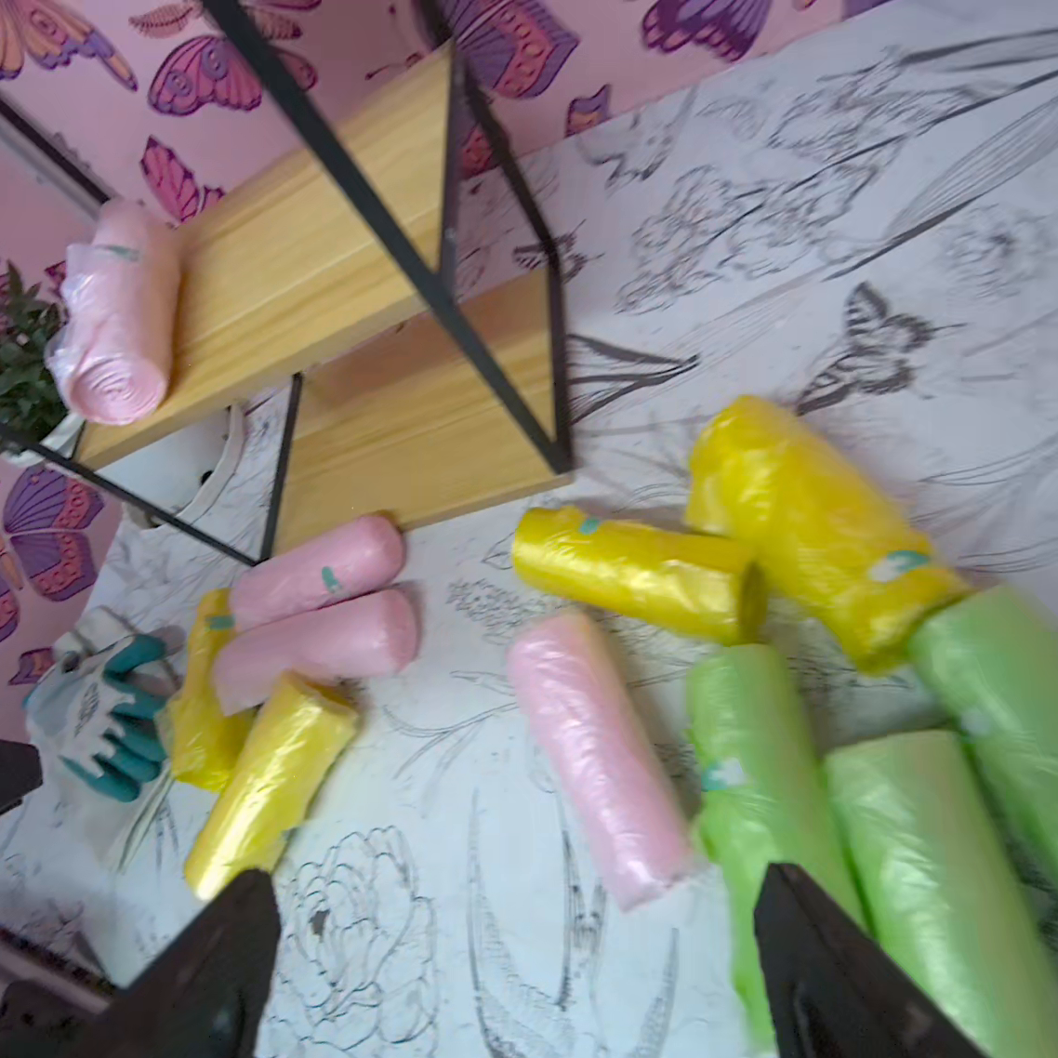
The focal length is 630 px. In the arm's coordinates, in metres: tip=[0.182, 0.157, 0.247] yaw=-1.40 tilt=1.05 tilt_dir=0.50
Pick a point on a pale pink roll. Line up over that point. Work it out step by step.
Pale pink roll: pixel (570, 687)
Spot straight below the gripper: (786, 913)
Error right in the image ≈ -0.080 m
Error up in the image ≈ 0.095 m
Image right, in the arm's axes = (cos(yaw), sin(yaw)) = (cos(-1.40), sin(-1.40)) = (0.170, -0.985)
Image up, in the arm's axes = (-sin(yaw), cos(yaw)) = (0.985, 0.170)
Move = error right · image right + error up · image up = -0.080 · (0.170, -0.985) + 0.095 · (0.985, 0.170) = (0.080, 0.095) m
Target = tip + move = (0.182, 0.157) + (0.080, 0.095) = (0.262, 0.252) m
Distance to move = √(0.080² + 0.095²) = 0.124 m
Lined up already (within 0.02 m)? 0.124 ≥ 0.02, so no
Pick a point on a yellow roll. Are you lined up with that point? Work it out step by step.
Yellow roll: pixel (669, 578)
Spot straight below the gripper: (786, 913)
Error right in the image ≈ -0.021 m
Error up in the image ≈ 0.138 m
Image right, in the arm's axes = (cos(yaw), sin(yaw)) = (cos(-1.40), sin(-1.40)) = (0.170, -0.985)
Image up, in the arm's axes = (-sin(yaw), cos(yaw)) = (0.985, 0.170)
Move = error right · image right + error up · image up = -0.021 · (0.170, -0.985) + 0.138 · (0.985, 0.170) = (0.132, 0.044) m
Target = tip + move = (0.182, 0.157) + (0.132, 0.044) = (0.314, 0.201) m
Distance to move = √(0.132² + 0.044²) = 0.139 m
Lined up (within 0.02 m)? 0.139 ≥ 0.02, so no
